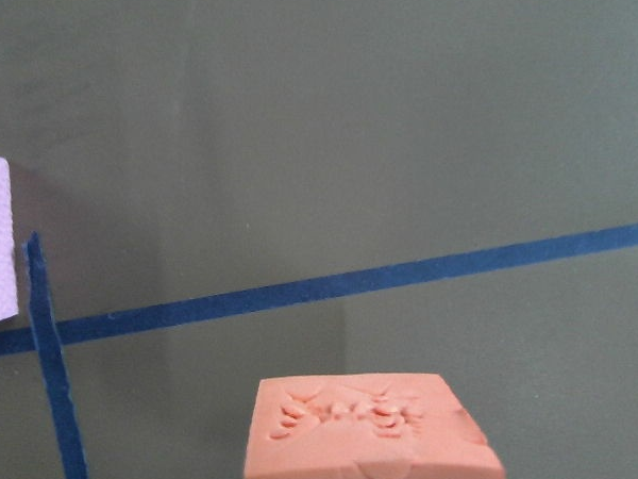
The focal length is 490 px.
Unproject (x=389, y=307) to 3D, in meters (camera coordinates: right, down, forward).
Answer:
(0.031, 0.029, 0.212)

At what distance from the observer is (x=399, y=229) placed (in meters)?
0.211

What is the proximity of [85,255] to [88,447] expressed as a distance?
0.260 ft

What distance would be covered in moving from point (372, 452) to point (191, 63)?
0.526 feet

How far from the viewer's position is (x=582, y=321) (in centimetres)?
22.0

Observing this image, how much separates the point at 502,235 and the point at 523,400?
0.247 feet

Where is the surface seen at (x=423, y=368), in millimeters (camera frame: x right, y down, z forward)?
(46, 57, 215)

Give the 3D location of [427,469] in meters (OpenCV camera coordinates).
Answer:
(0.024, 0.051, 0.109)

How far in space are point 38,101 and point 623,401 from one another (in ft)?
0.928

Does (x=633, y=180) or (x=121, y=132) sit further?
(x=633, y=180)

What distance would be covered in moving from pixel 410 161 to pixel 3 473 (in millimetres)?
212

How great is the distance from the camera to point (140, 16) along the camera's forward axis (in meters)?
0.196

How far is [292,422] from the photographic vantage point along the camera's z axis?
12.7 cm

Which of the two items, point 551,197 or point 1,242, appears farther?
point 551,197

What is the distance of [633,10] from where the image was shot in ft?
0.705

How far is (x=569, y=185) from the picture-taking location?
0.217m

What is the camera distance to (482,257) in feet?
0.705

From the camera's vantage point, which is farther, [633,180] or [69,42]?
[633,180]

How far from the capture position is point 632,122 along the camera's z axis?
0.714 ft

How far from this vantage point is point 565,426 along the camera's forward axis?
0.222 meters

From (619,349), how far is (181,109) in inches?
8.65
